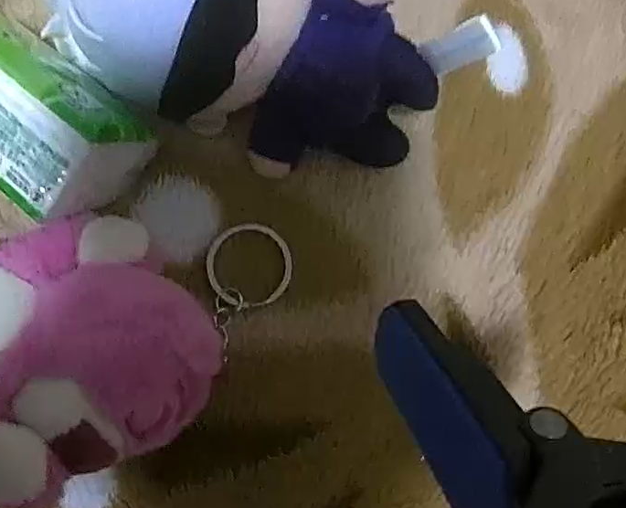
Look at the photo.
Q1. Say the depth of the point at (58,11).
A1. That's 13.1 centimetres.

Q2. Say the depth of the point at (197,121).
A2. That's 16.4 centimetres.

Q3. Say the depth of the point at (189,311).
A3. That's 12.2 centimetres.

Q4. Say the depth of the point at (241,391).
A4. That's 15.8 centimetres.

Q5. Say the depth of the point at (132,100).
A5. That's 14.6 centimetres.

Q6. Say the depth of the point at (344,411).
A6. That's 16.0 centimetres.

